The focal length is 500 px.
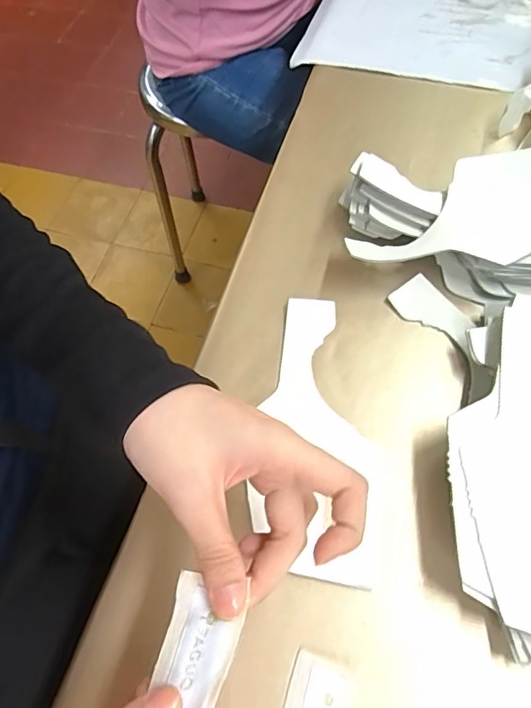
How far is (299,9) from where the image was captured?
2.065 feet

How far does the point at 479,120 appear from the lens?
42.2 centimetres

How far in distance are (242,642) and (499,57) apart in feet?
1.776

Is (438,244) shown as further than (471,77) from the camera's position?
No

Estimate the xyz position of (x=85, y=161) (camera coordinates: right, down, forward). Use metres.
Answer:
(-0.548, -0.593, 1.464)

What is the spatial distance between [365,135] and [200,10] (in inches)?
13.48

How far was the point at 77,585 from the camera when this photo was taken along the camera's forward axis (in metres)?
0.400

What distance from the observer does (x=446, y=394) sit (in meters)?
0.343

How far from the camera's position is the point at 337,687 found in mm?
276

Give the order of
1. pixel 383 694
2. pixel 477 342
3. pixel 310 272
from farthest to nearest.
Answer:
pixel 310 272, pixel 477 342, pixel 383 694

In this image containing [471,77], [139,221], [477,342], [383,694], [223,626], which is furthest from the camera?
[139,221]

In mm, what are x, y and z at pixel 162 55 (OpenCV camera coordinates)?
(-147, -430, 672)

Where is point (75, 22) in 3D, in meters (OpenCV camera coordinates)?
(-0.638, -1.126, 1.573)

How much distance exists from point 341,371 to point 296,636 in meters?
0.161

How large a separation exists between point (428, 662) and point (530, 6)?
602 millimetres

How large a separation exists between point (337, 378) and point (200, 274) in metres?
0.918

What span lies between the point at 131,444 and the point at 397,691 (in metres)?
0.191

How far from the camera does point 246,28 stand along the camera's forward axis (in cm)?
62.8

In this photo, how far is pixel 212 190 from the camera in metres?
1.434

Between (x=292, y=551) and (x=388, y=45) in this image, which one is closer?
(x=292, y=551)

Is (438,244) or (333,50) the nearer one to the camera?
(438,244)

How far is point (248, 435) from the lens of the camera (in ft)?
0.747

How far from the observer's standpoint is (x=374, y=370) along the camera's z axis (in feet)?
1.157
